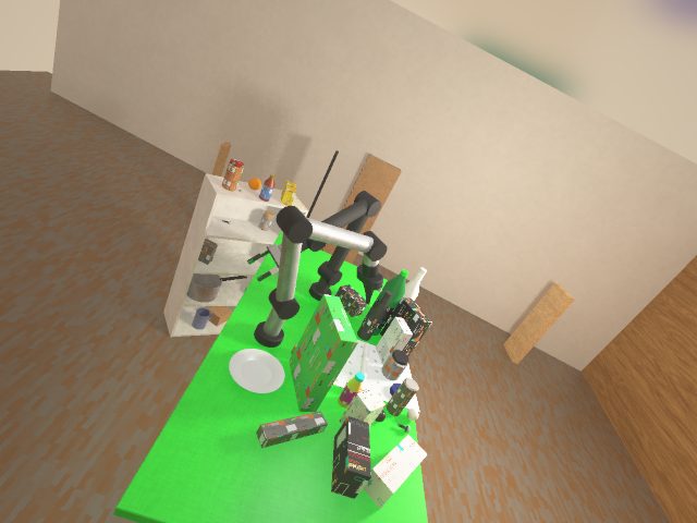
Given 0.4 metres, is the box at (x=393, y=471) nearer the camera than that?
No.
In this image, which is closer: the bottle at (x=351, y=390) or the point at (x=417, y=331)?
The bottle at (x=351, y=390).
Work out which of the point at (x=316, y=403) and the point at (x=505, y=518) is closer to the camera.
The point at (x=316, y=403).
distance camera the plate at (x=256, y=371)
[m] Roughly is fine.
1.2 metres.
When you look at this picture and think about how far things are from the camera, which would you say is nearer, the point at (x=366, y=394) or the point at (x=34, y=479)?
The point at (x=366, y=394).
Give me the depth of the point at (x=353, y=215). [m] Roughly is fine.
1.4 metres.
